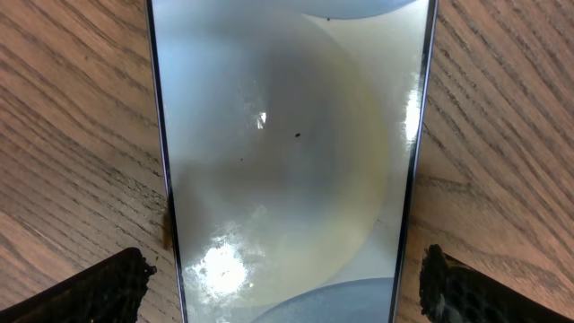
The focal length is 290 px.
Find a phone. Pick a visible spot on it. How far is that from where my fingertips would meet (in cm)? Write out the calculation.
Where the fingertips would meet: at (285, 265), depth ≈ 9.5 cm
Phone: at (291, 76), depth ≈ 8.3 cm
Ahead = object depth − fingertip depth = 8.3 − 9.5 = -1.2 cm
Right of the fingertips ≈ 0.2 cm
Down from the fingertips ≈ -5.8 cm
Total distance = √(ahead² + right² + down²) = √((-1.2)² + 0.2² + (-5.8)²) = 5.9 cm
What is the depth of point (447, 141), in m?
0.094
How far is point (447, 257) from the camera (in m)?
0.088
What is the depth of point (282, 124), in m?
0.086
